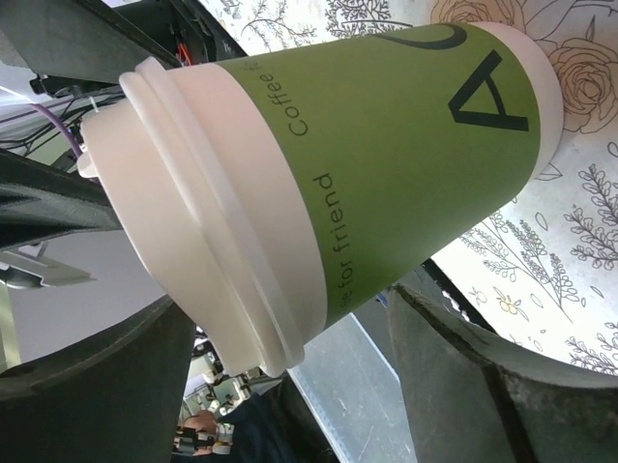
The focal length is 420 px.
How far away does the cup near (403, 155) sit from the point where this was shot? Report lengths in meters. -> Approximately 0.091 m
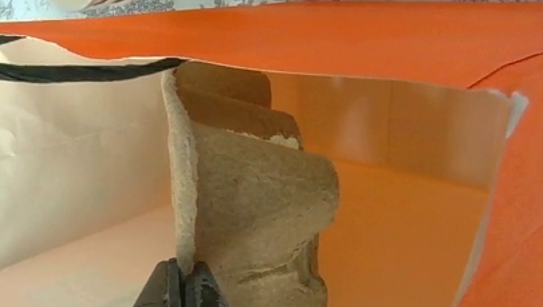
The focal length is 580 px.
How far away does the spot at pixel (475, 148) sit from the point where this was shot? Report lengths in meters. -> Approximately 0.374 m
